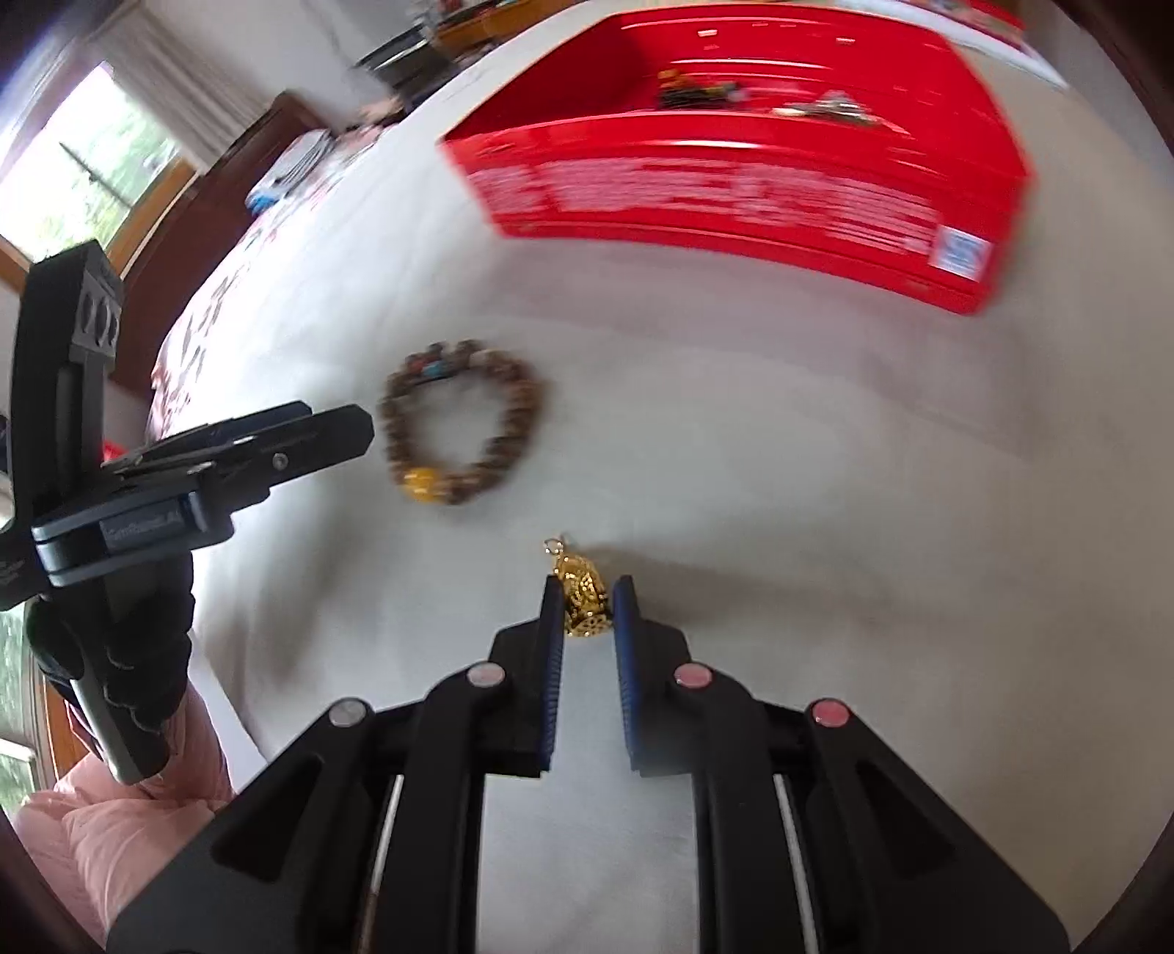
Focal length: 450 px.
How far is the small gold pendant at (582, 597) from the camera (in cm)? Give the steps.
True span ≈ 2.6 cm
Edge pixels: (571, 552), (592, 635)
Span in pixels = √((592 − 571)² + (635 − 552)²) = 86 px
Depth = focal length × true span / span in pixels = 450 × 2.6 / 86 = 13.6 cm
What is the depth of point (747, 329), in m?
0.15
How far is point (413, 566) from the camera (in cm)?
16.2
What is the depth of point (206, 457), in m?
0.09
